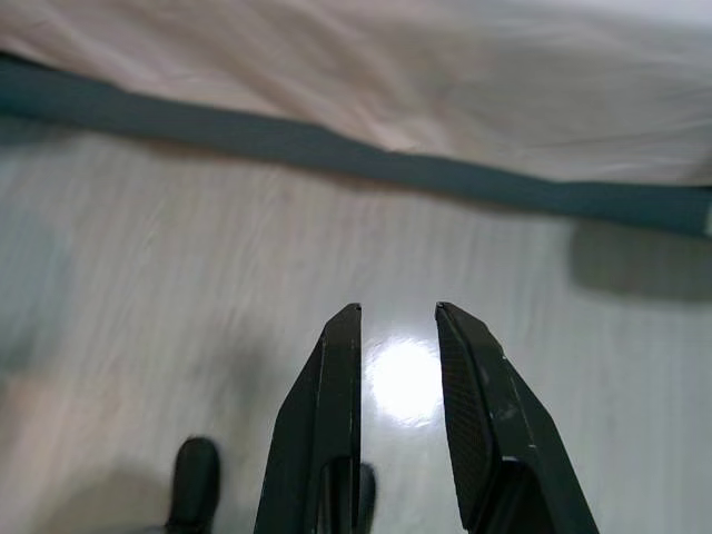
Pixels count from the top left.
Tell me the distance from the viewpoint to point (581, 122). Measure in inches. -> 18.9 inches.
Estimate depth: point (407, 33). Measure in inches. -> 16.5 inches.
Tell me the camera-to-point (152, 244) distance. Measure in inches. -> 29.7 inches.
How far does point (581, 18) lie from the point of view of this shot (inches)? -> 15.2 inches.
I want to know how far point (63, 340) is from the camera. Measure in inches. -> 28.1 inches.
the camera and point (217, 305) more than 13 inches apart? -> Yes.
